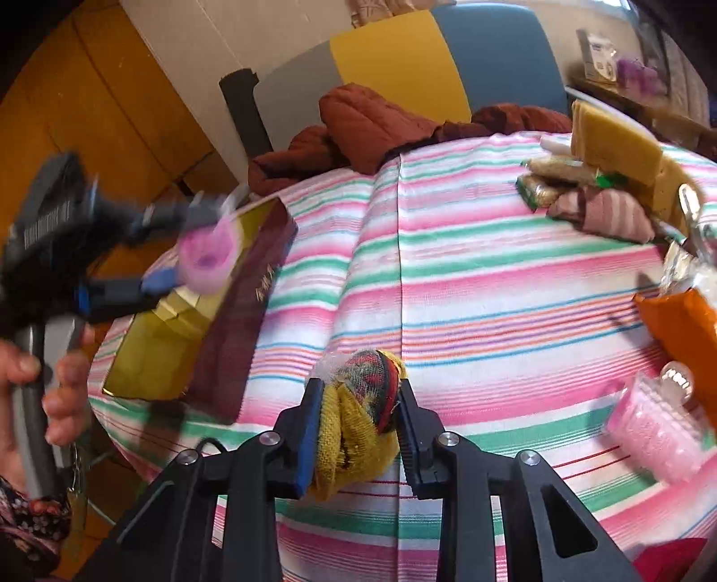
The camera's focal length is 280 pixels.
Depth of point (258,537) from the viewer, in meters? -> Approximately 0.041 m.
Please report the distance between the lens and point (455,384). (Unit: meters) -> Approximately 0.152 m.
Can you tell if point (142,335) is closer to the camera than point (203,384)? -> No.
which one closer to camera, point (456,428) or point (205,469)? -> Point (205,469).
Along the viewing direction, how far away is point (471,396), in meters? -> Approximately 0.143 m.
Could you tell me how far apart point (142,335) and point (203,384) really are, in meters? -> Approximately 0.288 m.
